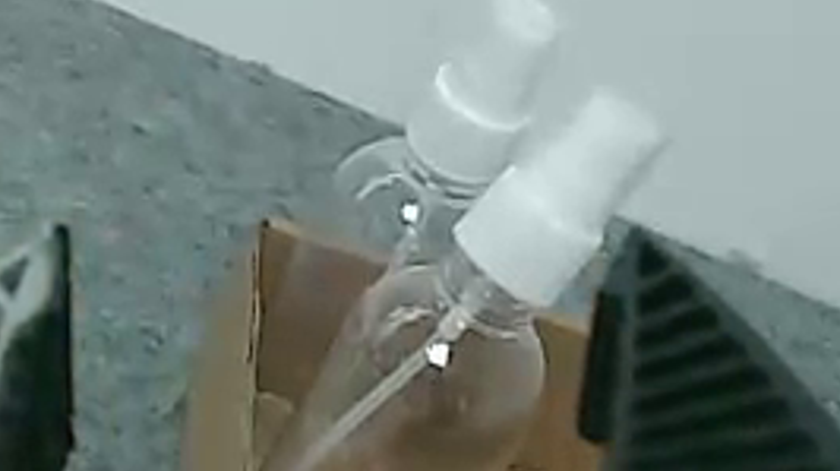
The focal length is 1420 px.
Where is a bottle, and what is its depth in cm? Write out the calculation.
Location: (415, 412)
Edge pixels: (343, 330), (525, 431)
Span in the image = √((525 - 343)² + (431 - 330)²) = 208 px
Physical span ≈ 4.9 cm
Distance = focal length × physical span / span in the image = 1420 × 4.9 / 208 = 33.5 cm
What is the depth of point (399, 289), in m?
0.328
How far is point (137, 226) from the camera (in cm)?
47.5
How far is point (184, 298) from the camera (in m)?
0.451
